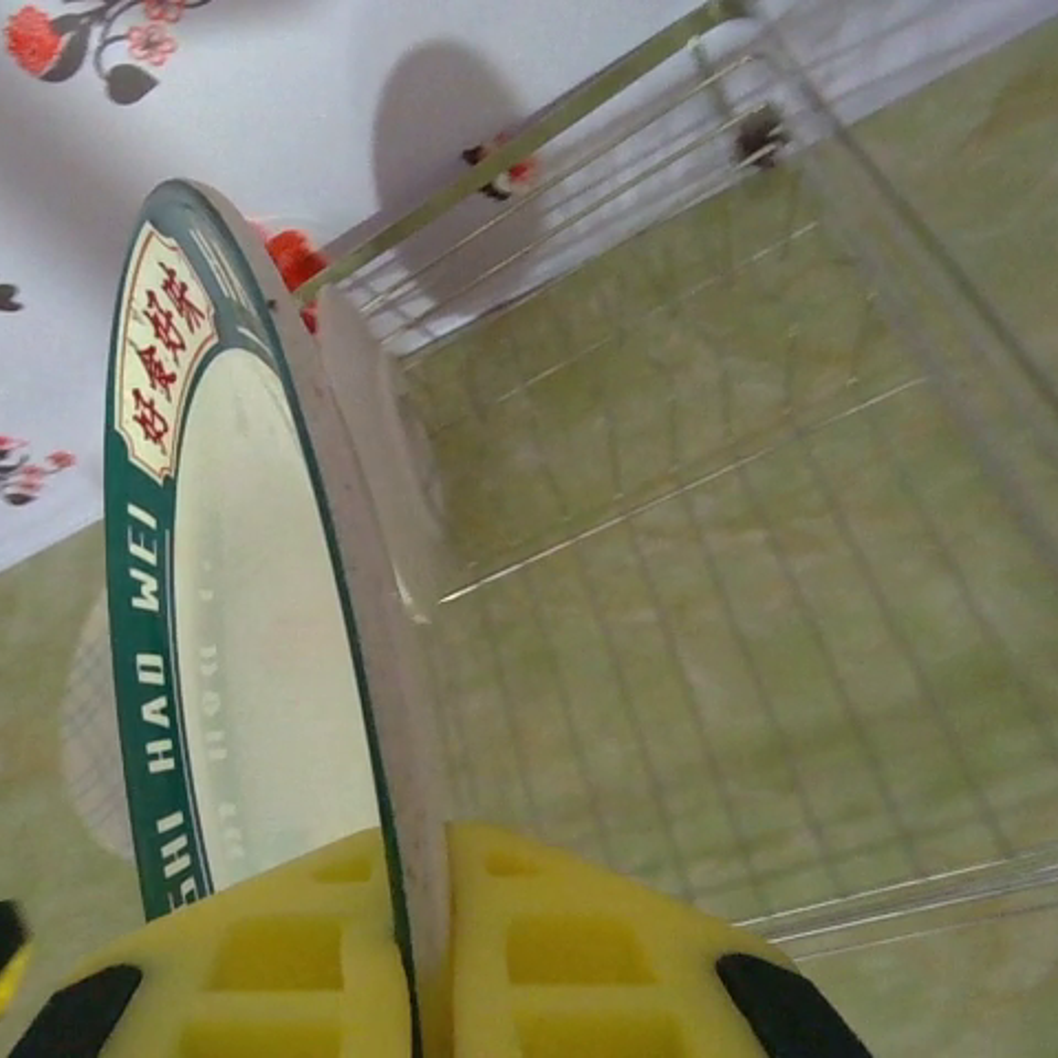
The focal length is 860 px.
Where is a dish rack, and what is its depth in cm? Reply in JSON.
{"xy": [765, 633], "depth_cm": 40.7}
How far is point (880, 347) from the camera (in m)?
0.421
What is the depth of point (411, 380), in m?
0.599
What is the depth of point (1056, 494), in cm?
35.9
